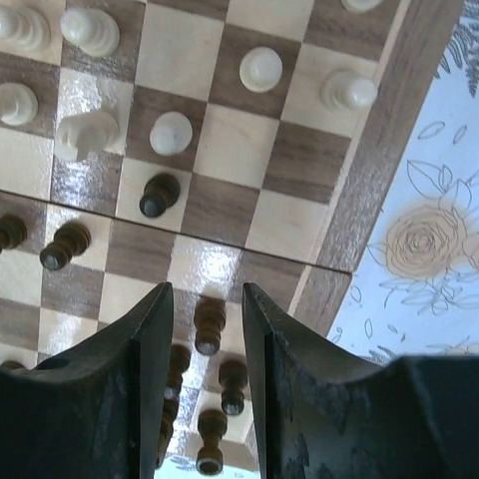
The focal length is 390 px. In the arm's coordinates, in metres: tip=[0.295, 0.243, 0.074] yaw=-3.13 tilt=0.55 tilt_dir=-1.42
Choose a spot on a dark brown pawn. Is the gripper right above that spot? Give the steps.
Dark brown pawn: pixel (71, 239)
Going straight down, the gripper lands at: (212, 258)
Gap right in the image ≈ -0.062 m
Gap up in the image ≈ 0.014 m
Image right, in the arm's axes = (cos(yaw), sin(yaw)) = (cos(-3.13), sin(-3.13)) = (-1.000, -0.012)
Image up, in the arm's axes = (-sin(yaw), cos(yaw)) = (0.012, -1.000)
Move = gap right × image right + gap up × image up = -0.062 × (-1.000, -0.012) + 0.014 × (0.012, -1.000) = (0.062, -0.013) m
New position = tip + move = (0.295, 0.243) + (0.062, -0.013) = (0.357, 0.230) m
Distance to move = √(0.062² + (-0.013)²) = 0.063 m
Lined up (within 0.02 m)? 0.063 ≥ 0.02, so no
